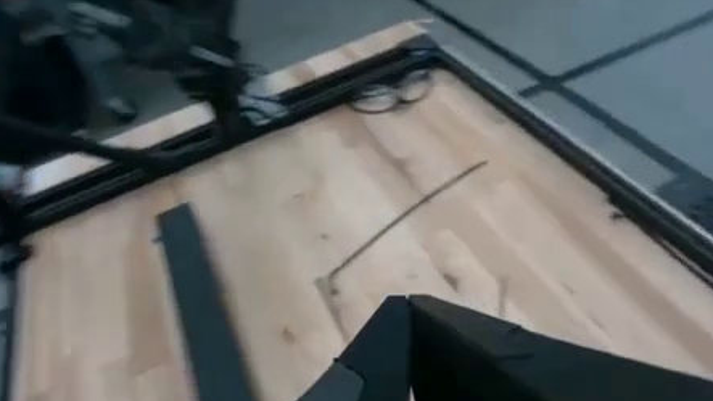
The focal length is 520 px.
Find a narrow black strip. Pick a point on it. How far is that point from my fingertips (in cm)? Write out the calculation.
Where the fingertips would meet: at (406, 314), depth ≈ 10.9 cm
Narrow black strip: at (216, 361), depth ≈ 50.5 cm
Forward = object depth - fingertip depth = 50.5 - 10.9 = 39.6 cm
Right of the fingertips ≈ -14.6 cm
Down from the fingertips ≈ 11.3 cm
Total distance = √(forward² + right² + down²) = √(39.6² + (-14.6)² + 11.3²) = 43.7 cm
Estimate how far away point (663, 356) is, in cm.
47.7
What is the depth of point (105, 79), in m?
2.726
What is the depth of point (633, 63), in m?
2.249
